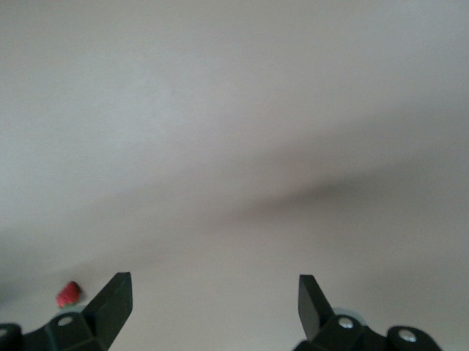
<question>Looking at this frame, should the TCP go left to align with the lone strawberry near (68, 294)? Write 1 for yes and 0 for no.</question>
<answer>1</answer>
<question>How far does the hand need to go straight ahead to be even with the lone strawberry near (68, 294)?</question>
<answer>The lone strawberry near (68, 294): 0.258 m.</answer>
